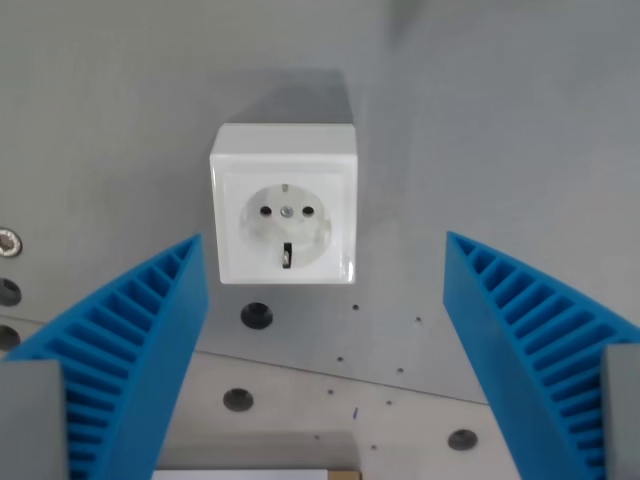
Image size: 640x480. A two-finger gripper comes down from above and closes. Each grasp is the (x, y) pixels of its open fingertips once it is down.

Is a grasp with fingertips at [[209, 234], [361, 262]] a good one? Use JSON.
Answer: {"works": true}

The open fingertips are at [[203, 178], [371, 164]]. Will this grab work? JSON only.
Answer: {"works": true}

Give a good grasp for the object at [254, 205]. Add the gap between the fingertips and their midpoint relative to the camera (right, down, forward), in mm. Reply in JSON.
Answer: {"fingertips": [[199, 197], [376, 198]], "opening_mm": 83, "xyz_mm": [-17, -22, 283]}

